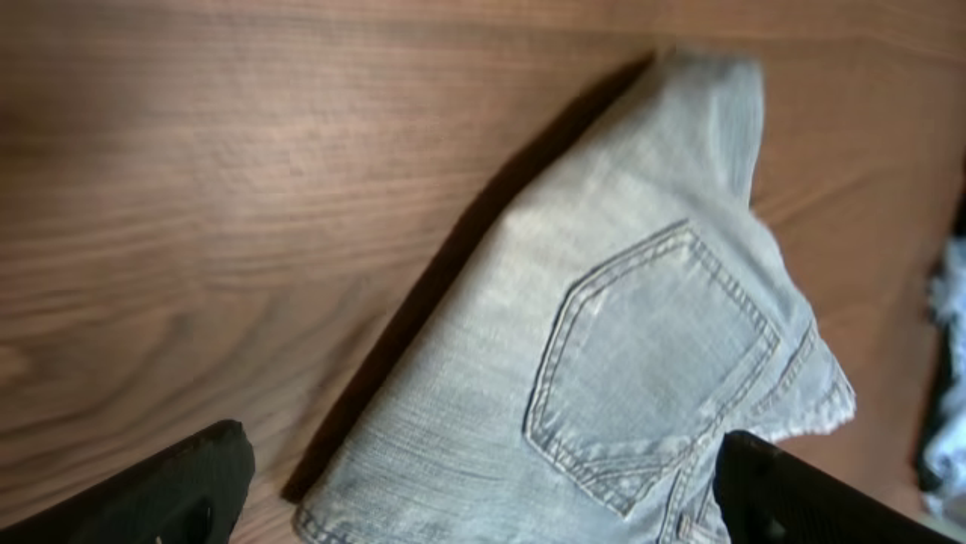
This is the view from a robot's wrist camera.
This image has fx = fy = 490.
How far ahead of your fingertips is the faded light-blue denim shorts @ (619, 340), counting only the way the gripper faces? 12 centimetres.
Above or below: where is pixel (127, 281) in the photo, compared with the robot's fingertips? Above.
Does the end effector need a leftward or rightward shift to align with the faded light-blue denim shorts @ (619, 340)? Right.
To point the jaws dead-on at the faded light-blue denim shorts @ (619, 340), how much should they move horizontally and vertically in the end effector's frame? 6 centimetres right; 5 centimetres down.
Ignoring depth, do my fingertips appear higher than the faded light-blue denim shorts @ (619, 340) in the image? No.
